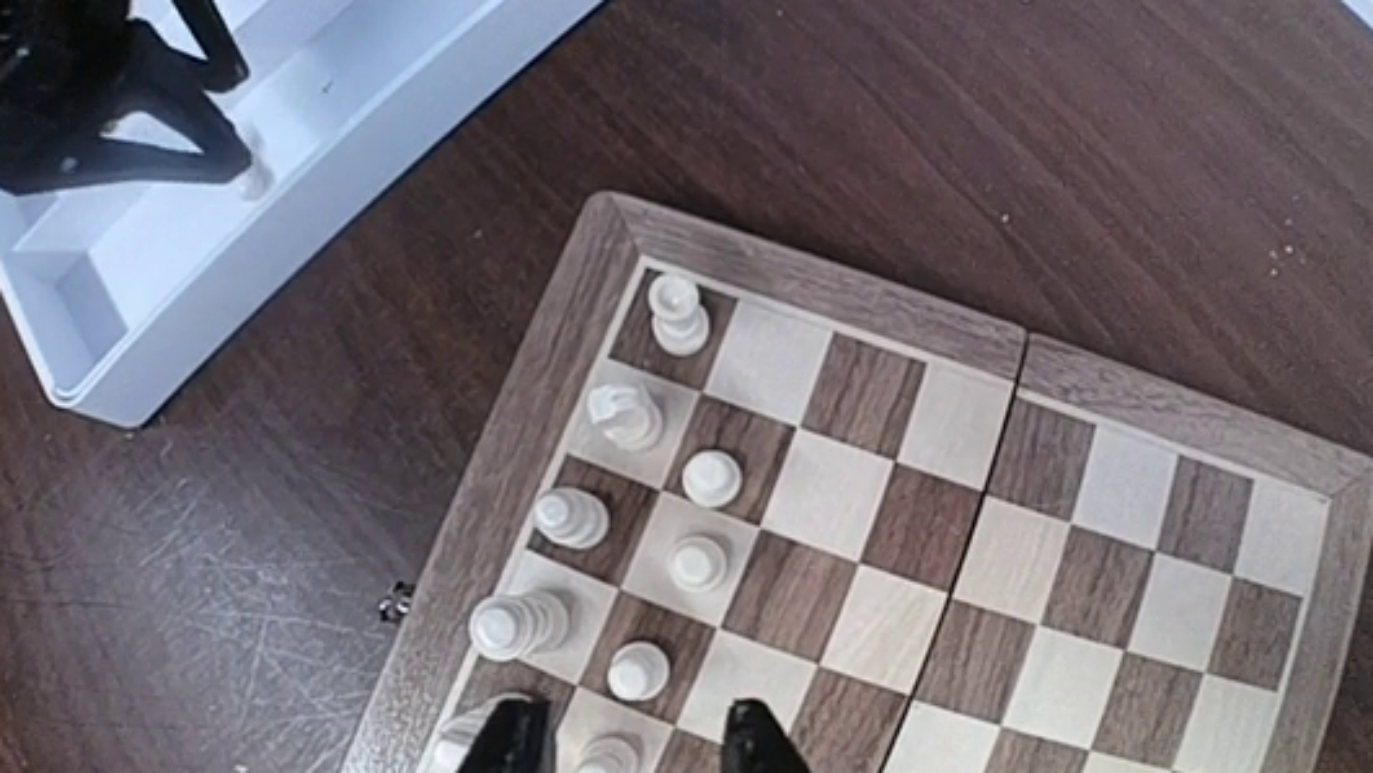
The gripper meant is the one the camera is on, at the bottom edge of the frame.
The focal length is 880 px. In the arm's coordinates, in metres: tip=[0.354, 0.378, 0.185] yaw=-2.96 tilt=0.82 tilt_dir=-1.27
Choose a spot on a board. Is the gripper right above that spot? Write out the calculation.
Board: pixel (1025, 601)
Going straight down, the gripper lands at: (696, 672)
Offset right in the image ≈ 0.094 m
Offset up in the image ≈ 0.012 m
Image right, in the arm's axes = (cos(yaw), sin(yaw)) = (cos(-2.96), sin(-2.96)) = (-0.984, -0.181)
Image up, in the arm's axes = (-sin(yaw), cos(yaw)) = (0.181, -0.984)
Move = offset right × image right + offset up × image up = 0.094 × (-0.984, -0.181) + 0.012 × (0.181, -0.984) = (-0.090, -0.029) m
Goal = tip + move = (0.354, 0.378) + (-0.090, -0.029) = (0.264, 0.349) m
Length of the move = √((-0.090)² + (-0.029)²) = 0.095 m
Lined up (within 0.02 m)? 0.095 ≥ 0.02, so no
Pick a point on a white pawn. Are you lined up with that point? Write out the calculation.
White pawn: pixel (681, 324)
Going straight down, the gripper lands at: (696, 672)
Offset right in the image ≈ -0.001 m
Offset up in the image ≈ 0.099 m
Image right, in the arm's axes = (cos(yaw), sin(yaw)) = (cos(-2.96), sin(-2.96)) = (-0.984, -0.181)
Image up, in the arm's axes = (-sin(yaw), cos(yaw)) = (0.181, -0.984)
Move = offset right × image right + offset up × image up = -0.001 × (-0.984, -0.181) + 0.099 × (0.181, -0.984) = (0.019, -0.097) m
Goal = tip + move = (0.354, 0.378) + (0.019, -0.097) = (0.373, 0.281) m
Length of the move = √(0.019² + (-0.097)²) = 0.099 m
Lined up (within 0.02 m)? 0.099 ≥ 0.02, so no
